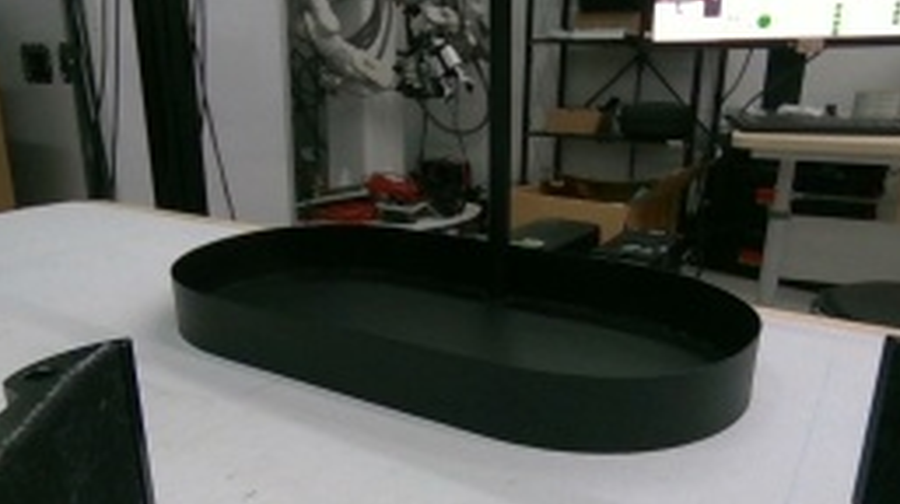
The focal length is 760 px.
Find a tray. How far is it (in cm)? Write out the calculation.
Position in the image: (562, 351)
Edges: (176, 291), (750, 382)
Size in the image = √((750 - 176)² + (382 - 291)²) = 581 px
Real size ≈ 25.3 cm
Distance from the camera = focal length · real size / size in the image = 760 · 25.3 / 581 = 33.1 cm
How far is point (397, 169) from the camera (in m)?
3.496
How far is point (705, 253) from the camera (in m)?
2.593
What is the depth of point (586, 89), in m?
3.262
